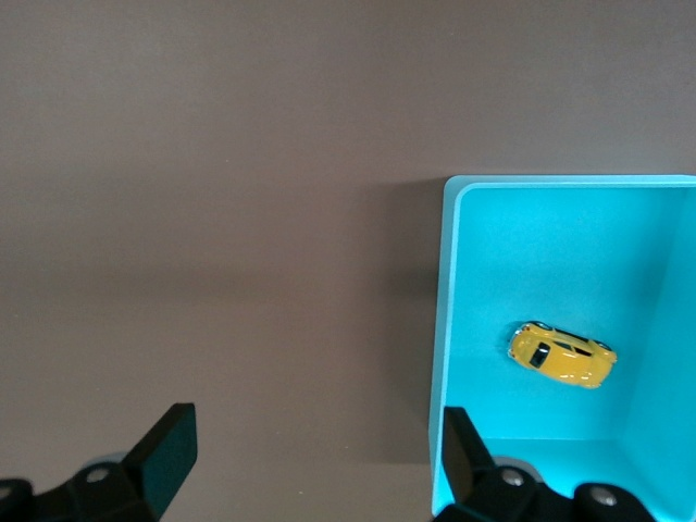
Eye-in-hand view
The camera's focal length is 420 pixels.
Quick check: the car wider than 6.8 centimetres? (yes/no)
no
Report the longest visible dimension of the car. (Unit: centimetres) Write numbers in words.
ten centimetres
What distance separates the car @ (x=569, y=358) from the turquoise bin @ (x=588, y=256) (centimetres)? Write numbers in words.
ten centimetres
Depth of the turquoise bin from the viewer (centimetres)? Write numbers in words.
forty centimetres
